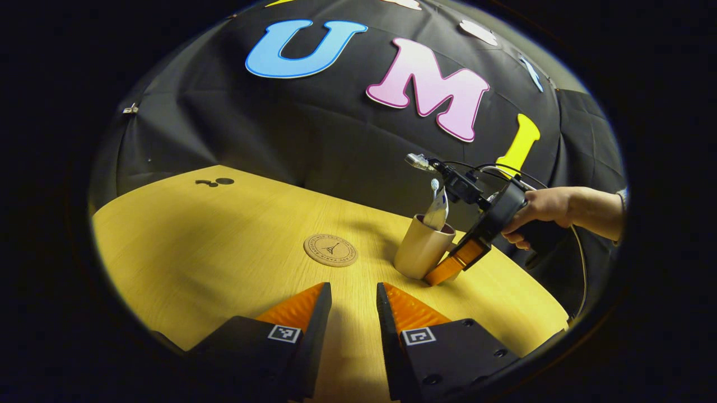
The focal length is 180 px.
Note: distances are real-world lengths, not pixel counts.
Euclidean the spot at pixel [299, 225]–the spot at pixel [400, 163]: 34cm
front-most of the spot at pixel [400, 163], the spot at pixel [274, 218]: The spot at pixel [274, 218]
the spot at pixel [429, 84] depth: 36cm
closer to camera (the spot at pixel [324, 209] vs the spot at pixel [299, 225]): The spot at pixel [299, 225]
estimated depth of the spot at pixel [274, 93]: 36cm
the spot at pixel [380, 82] camera depth: 36cm
